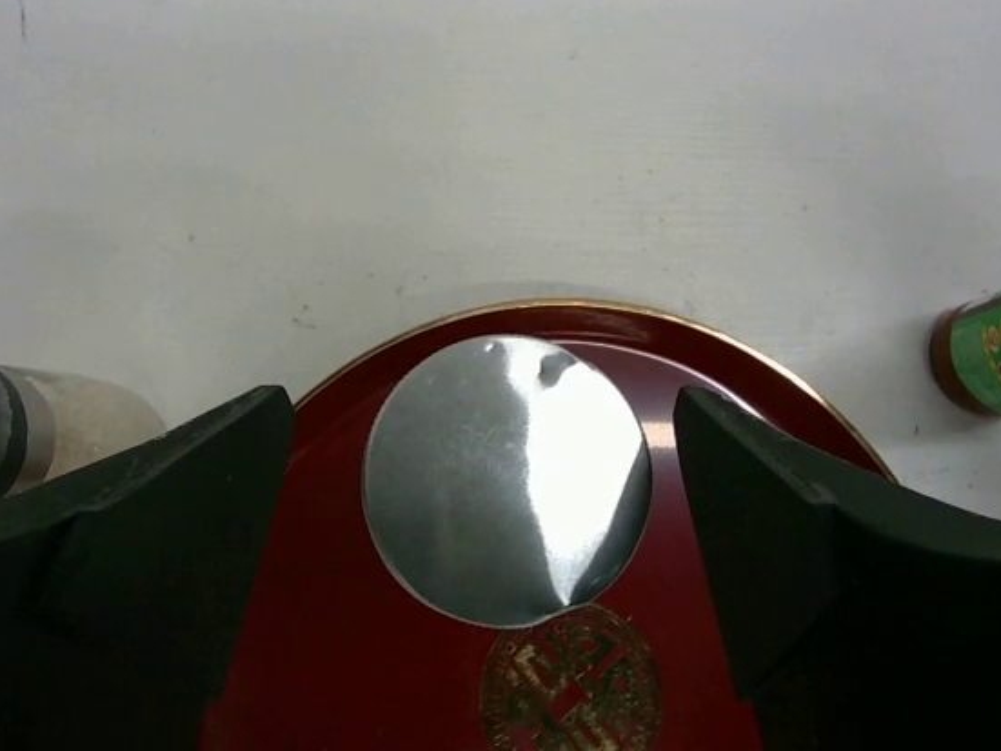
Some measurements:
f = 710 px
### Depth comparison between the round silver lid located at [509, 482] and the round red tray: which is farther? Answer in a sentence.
The round red tray is the more distant one.

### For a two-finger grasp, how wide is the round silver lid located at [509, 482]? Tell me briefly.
roughly 5.7 cm

